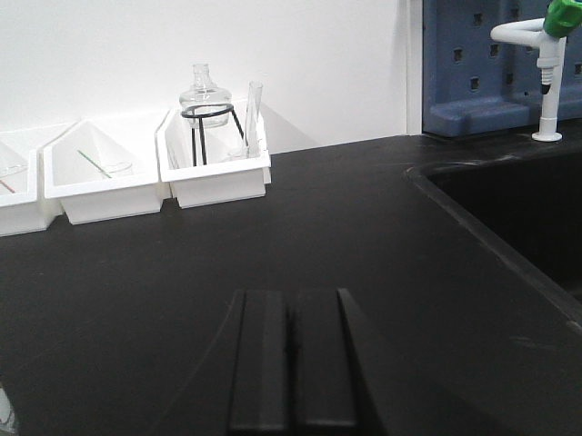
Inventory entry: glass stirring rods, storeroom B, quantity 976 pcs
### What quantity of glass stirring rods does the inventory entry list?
976 pcs

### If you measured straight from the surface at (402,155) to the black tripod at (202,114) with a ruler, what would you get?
34.9 cm

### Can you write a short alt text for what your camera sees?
A black lab bench with white trays of glassware along the back and a white tap beside a dark sink.

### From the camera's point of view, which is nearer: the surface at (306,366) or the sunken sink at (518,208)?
the surface at (306,366)

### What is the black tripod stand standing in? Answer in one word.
Tray

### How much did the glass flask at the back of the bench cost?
I can't tell its price from the photo.

